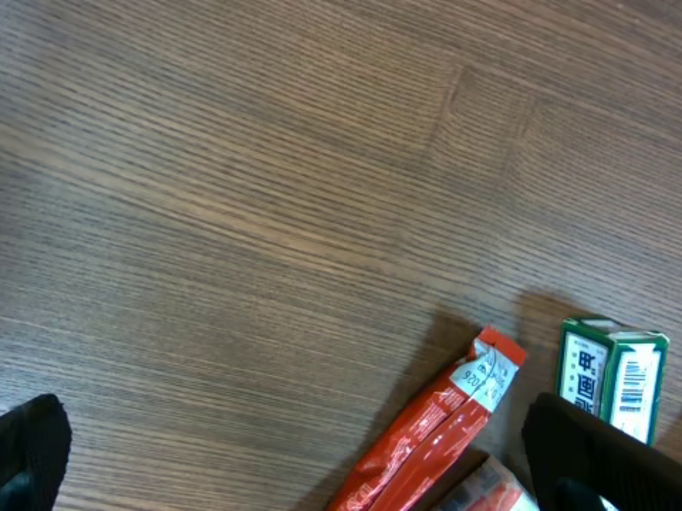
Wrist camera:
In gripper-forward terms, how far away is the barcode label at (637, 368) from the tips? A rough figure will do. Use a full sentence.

The fingertips would come level with the barcode label at (637, 368) after a forward move of 8 cm.

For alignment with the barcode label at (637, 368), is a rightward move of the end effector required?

Yes.

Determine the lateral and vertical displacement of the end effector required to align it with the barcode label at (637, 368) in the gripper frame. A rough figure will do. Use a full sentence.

To line the gripper up with the barcode label at (637, 368) in its own frame, it should move 14 cm to the right and 5 cm down.

